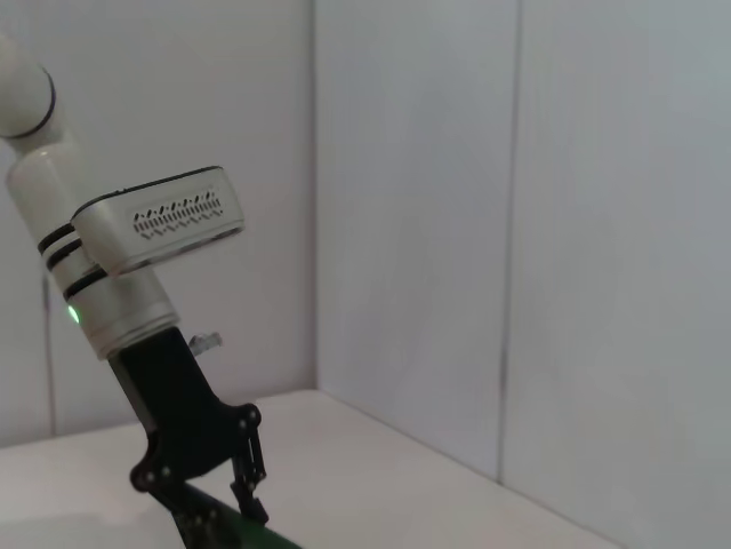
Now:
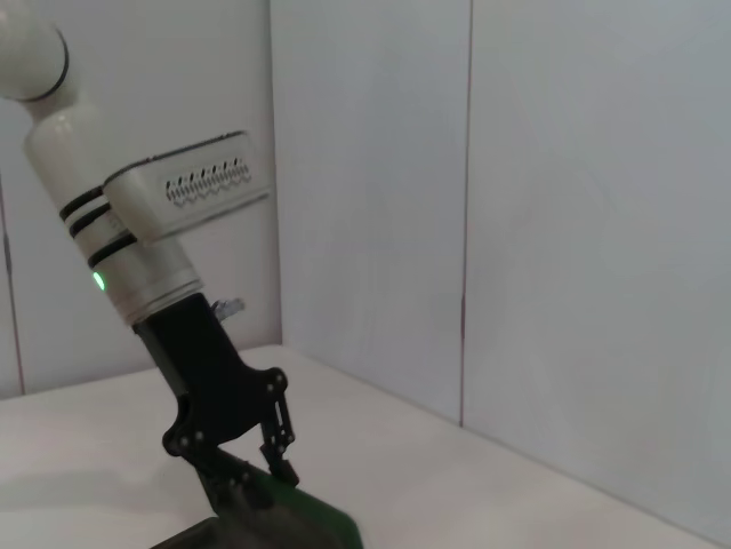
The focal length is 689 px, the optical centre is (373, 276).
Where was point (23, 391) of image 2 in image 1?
[53, 434]
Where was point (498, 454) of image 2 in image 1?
[539, 515]
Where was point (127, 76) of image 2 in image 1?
[166, 120]
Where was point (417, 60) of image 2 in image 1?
[454, 101]
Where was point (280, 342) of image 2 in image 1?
[315, 387]
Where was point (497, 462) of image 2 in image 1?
[538, 524]
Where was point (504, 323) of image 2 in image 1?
[544, 373]
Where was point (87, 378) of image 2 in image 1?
[118, 421]
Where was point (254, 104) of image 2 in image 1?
[291, 147]
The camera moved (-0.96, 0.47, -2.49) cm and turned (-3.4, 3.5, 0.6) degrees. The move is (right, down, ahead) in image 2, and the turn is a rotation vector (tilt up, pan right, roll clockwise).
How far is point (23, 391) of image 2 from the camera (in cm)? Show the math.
Same point in image 1: (53, 434)
Lens distortion: small
Without the rotation = (53, 434) rotated by (3.4, -3.5, -0.6) degrees = (6, 399)
Disparity in x = 6 - 23 = -17 px
Pixels from centre = 6 - 373 = -367 px
Depth = (focal length * move right - pixels from centre * move ahead) / disparity = (689 * (-0.96) - (-367) * (-2.49)) / (-17) = (-661.44 - 913.83) / (-17) = -1575.27 / (-17) = 92.7 cm
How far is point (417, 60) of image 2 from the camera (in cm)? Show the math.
Same point in image 1: (454, 101)
Lens distortion: small
Without the rotation = (454, 101) rotated by (3.4, -3.5, -0.6) degrees = (411, 57)
Disparity in x = 411 - 417 = -6 px, too small to triangulate
Depth by eye ~ 77.5 cm
